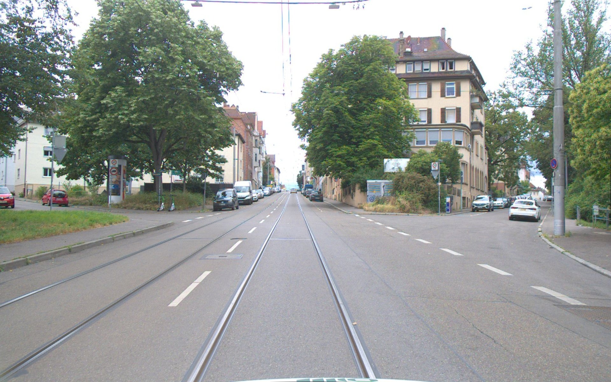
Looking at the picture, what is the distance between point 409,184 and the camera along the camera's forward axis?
143 ft

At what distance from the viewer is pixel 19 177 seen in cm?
7774

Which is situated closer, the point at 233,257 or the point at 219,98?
the point at 233,257

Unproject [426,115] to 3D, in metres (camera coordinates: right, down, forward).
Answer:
(15.16, -9.03, 66.99)

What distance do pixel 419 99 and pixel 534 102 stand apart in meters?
19.7

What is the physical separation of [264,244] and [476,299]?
821 cm

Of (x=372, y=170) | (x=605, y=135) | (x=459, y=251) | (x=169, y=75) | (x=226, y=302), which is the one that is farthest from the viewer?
(x=372, y=170)

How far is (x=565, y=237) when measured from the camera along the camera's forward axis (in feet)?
65.9

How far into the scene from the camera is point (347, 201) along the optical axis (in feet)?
188

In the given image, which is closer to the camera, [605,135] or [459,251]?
[459,251]

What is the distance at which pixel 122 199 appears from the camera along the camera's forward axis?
43.9 meters

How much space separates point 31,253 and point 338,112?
1749 inches

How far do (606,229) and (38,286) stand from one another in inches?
921

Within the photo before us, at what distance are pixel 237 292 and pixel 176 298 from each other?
0.91m

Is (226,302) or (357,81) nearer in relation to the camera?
(226,302)

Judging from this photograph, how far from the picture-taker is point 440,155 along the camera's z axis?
50.5 m

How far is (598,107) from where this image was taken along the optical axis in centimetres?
2014

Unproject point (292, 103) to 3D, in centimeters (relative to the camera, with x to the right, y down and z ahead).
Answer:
(-207, -907, 5797)

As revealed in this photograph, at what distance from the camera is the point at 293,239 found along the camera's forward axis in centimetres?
1617

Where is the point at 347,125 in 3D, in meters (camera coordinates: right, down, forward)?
(3.71, -6.04, 51.94)

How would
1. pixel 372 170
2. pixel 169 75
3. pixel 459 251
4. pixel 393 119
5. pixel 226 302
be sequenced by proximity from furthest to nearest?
1. pixel 393 119
2. pixel 372 170
3. pixel 169 75
4. pixel 459 251
5. pixel 226 302

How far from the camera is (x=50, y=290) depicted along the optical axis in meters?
7.98

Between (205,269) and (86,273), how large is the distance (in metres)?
2.17
